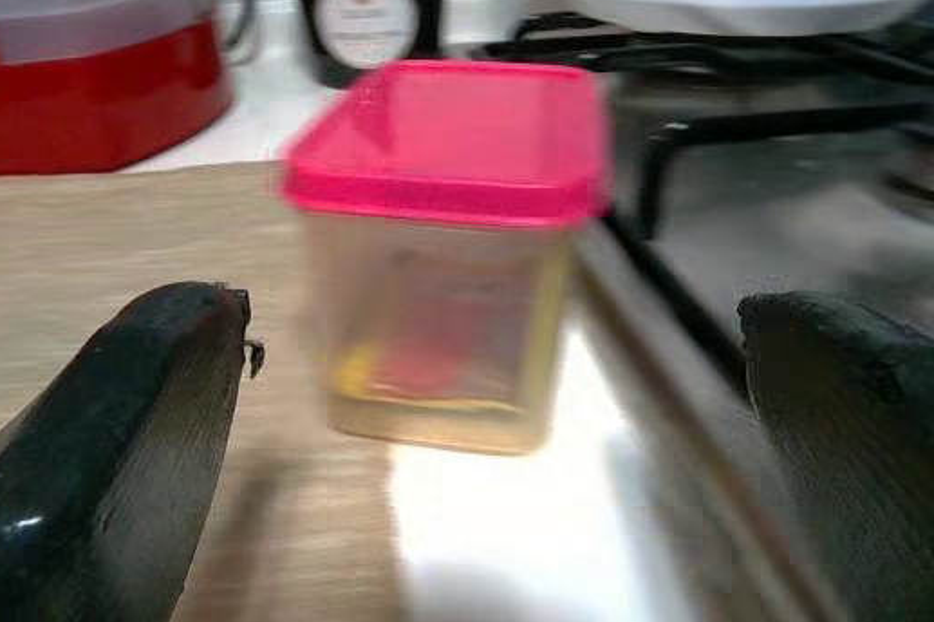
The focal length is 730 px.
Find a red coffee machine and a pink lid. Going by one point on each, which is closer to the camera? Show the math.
Red coffee machine: at (38, 28), depth ≈ 30.6 cm
Pink lid: at (524, 145), depth ≈ 14.8 cm
Comparison: 14.8 < 30.6
Closer: pink lid
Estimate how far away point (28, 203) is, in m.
0.291
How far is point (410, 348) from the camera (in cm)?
15.6
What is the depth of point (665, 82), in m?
0.364
